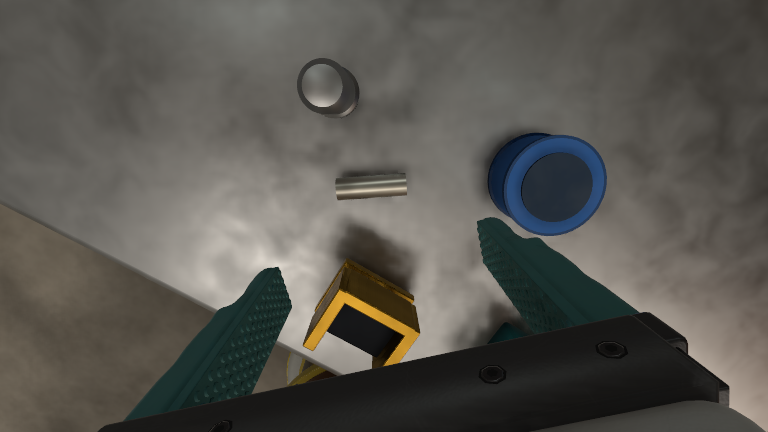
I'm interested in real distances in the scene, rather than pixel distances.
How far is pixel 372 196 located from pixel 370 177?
22mm

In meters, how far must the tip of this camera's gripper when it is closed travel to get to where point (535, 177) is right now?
0.247

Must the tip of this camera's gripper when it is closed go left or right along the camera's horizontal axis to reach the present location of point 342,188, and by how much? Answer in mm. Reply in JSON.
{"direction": "left", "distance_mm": 46}

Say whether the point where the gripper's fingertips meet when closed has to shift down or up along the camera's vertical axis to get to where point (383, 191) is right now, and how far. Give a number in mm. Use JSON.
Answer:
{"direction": "up", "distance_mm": 53}

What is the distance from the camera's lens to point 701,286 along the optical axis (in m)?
0.471

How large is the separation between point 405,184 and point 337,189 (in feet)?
0.252

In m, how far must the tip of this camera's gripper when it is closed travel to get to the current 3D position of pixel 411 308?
0.252

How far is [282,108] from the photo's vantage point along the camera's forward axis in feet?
1.340

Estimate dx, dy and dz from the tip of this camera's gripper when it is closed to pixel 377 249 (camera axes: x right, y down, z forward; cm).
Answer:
(-0.7, 1.7, 27.0)

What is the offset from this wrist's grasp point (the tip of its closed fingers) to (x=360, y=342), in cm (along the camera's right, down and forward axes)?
(-2.6, 12.0, 23.1)

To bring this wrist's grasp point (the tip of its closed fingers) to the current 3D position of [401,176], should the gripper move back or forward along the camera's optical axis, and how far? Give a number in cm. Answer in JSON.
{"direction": "forward", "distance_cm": 22.5}

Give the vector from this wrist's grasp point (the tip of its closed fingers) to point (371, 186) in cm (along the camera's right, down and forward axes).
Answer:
(-1.3, -5.8, 22.3)

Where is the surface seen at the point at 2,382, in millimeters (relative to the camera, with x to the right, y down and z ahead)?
(-1421, 620, 1347)

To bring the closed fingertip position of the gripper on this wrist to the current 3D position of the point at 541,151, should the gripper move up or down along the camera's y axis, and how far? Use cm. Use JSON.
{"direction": "up", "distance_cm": 9.0}

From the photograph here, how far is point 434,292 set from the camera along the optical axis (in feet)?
1.542

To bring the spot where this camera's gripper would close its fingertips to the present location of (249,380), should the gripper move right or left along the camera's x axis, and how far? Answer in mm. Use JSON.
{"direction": "left", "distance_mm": 47}

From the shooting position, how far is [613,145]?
42.2cm

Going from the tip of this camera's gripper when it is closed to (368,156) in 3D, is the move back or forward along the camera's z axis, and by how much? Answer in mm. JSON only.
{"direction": "forward", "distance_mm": 239}

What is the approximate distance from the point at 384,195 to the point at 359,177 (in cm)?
3.5

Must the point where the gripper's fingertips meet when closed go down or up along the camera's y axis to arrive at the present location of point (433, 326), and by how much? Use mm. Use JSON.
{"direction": "down", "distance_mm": 123}
